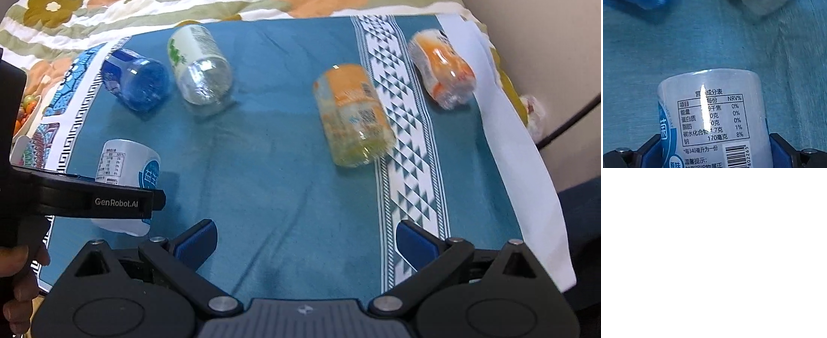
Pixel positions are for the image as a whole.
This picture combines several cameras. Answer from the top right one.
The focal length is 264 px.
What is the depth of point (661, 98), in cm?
12.8
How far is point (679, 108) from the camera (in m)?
0.120
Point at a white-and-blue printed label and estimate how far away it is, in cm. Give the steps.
Location: (712, 135)
Endpoints: (662, 146), (769, 137)
Size in the image = sqrt((769 - 662)**2 + (146 - 137)**2) = 107 px
True size ~ 5.1 cm
Depth = focal length * true size / size in the image = 264 * 5.1 / 107 = 12.6 cm
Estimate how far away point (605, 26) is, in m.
0.210
